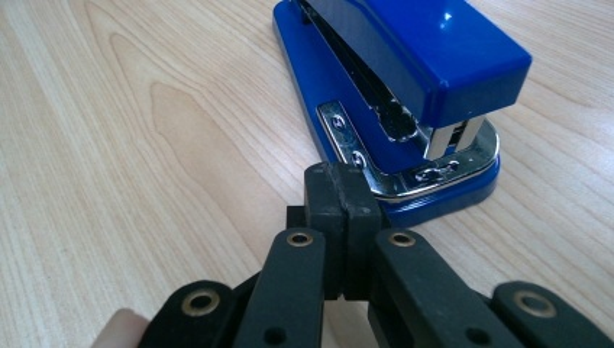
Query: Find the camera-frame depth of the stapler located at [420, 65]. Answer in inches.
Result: approx. 2.4 in
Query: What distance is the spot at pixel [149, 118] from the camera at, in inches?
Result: approx. 5.8 in
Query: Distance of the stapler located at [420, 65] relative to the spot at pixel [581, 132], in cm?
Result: approx. 10.3 cm
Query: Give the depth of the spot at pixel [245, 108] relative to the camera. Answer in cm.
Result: approx. 14.4 cm
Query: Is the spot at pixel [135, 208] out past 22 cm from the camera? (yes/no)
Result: no
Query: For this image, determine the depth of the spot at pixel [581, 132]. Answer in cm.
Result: approx. 12.1 cm
